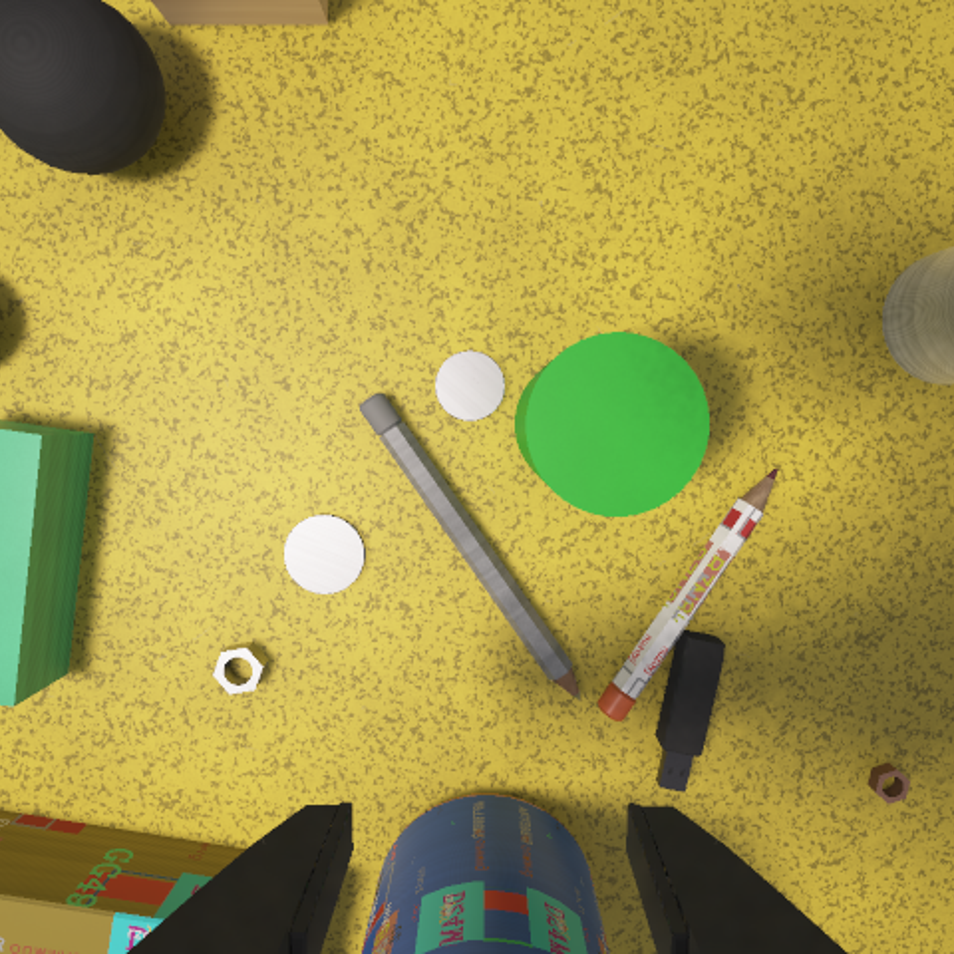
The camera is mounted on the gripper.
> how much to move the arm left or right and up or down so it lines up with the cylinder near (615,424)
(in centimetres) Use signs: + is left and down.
(-2.7, -7.2)
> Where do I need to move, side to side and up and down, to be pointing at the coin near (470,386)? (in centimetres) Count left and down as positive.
(+0.6, -8.2)
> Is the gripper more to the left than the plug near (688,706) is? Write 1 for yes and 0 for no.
1
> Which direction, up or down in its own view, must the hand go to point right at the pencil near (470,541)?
up
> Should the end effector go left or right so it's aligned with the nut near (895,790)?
right
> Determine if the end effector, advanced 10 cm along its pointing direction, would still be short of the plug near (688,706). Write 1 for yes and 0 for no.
0
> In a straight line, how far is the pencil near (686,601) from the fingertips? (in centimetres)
10.3
